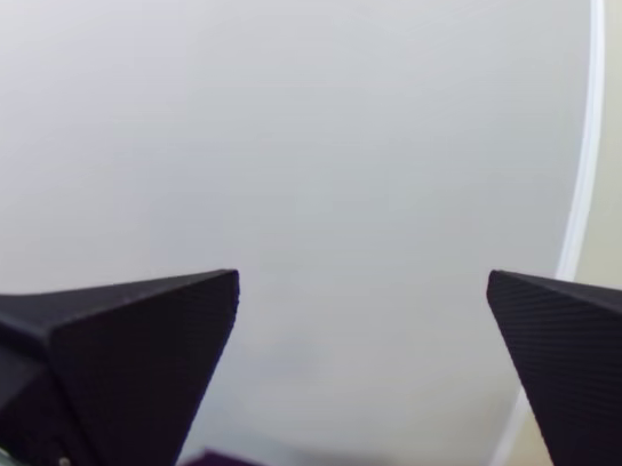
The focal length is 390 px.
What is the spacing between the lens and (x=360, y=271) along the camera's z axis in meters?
0.42

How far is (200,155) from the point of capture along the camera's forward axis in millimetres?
350

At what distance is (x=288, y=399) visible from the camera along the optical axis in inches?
16.86

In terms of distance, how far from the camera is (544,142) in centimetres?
44.8

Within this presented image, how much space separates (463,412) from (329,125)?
0.45 metres

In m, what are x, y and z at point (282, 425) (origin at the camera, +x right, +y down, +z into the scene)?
(-0.040, 0.232, 0.433)

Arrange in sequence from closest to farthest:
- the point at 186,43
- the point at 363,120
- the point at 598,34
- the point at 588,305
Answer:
the point at 588,305
the point at 186,43
the point at 363,120
the point at 598,34

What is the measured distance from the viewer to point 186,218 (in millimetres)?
360

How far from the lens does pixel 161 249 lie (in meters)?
0.36

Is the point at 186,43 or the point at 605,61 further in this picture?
the point at 605,61

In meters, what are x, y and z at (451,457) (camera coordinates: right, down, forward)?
(0.204, 0.367, 0.524)

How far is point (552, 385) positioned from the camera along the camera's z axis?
70 millimetres

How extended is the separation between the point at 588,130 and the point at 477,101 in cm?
22.0

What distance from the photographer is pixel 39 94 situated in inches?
11.63

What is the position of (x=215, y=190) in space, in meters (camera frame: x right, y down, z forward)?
(-0.090, -0.038, 0.361)

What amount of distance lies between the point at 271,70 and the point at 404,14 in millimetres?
160

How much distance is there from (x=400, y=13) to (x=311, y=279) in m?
0.30

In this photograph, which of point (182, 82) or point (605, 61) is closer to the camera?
point (182, 82)

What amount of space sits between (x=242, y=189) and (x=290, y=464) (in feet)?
1.15

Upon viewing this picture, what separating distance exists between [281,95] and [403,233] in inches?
7.67

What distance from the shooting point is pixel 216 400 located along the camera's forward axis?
405mm

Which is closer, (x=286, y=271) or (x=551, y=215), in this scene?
(x=286, y=271)

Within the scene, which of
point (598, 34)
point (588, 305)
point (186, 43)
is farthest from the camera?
point (598, 34)
